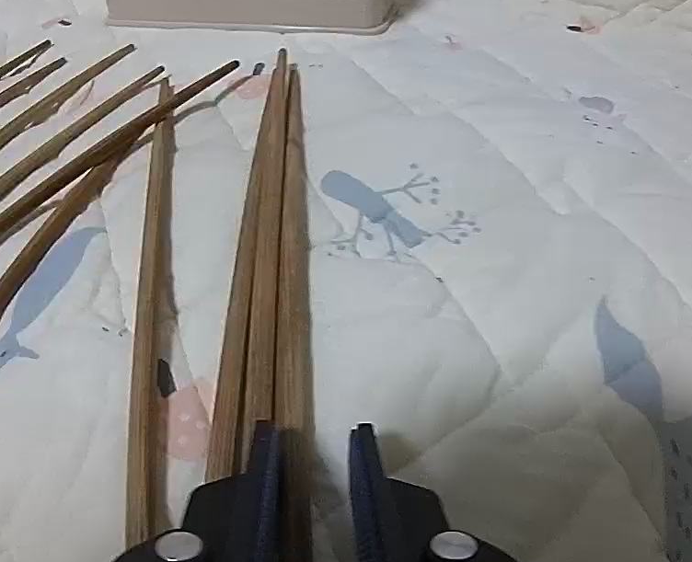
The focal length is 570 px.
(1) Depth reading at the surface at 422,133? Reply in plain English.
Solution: 0.232 meters or so.
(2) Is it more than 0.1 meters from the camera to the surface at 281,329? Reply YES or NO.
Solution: YES
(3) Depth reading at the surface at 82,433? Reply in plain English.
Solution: Somewhere near 0.136 meters.
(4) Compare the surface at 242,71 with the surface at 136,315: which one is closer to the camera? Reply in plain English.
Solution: It's the surface at 136,315.
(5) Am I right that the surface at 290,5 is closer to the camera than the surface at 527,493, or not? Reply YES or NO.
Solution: NO
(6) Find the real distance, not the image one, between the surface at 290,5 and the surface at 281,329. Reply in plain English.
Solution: roughly 0.222 meters
